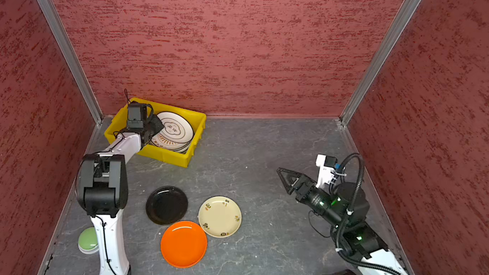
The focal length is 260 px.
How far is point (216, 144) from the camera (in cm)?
113.9
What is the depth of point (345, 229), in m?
0.579
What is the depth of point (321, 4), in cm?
88.0
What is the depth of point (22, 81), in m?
0.772
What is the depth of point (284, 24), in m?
0.930
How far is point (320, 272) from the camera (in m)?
0.814
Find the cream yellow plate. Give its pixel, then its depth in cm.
(220, 216), 91.6 cm
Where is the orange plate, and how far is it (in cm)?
(184, 244), 84.8 cm
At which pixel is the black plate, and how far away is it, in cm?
(166, 205), 94.3 cm
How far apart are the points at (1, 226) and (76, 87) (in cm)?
61.6
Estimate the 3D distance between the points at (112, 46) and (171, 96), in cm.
31.9
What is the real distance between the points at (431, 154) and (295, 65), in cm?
55.3
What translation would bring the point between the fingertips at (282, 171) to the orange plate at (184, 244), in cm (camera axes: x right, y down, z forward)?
-29.8, 25.0, 9.6
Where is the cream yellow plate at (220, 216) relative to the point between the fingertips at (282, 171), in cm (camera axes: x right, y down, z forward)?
-17.4, 17.9, 16.4
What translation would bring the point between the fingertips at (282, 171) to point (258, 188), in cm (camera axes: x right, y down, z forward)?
-2.3, 9.4, 25.4
